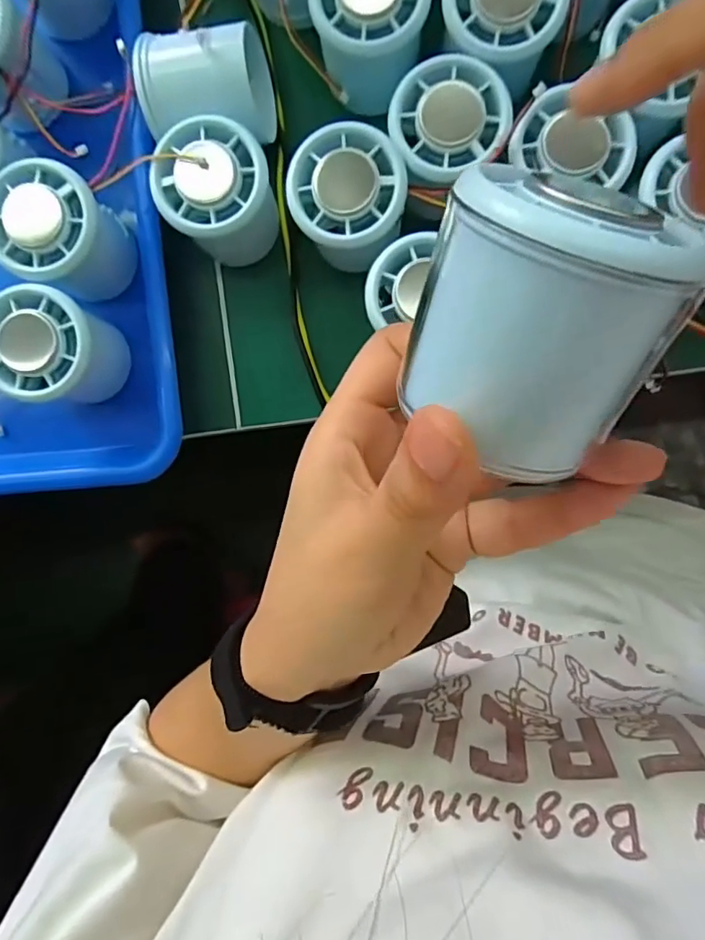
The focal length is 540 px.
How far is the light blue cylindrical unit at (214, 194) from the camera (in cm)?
28.7
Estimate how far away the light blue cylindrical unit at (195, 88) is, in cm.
27.7
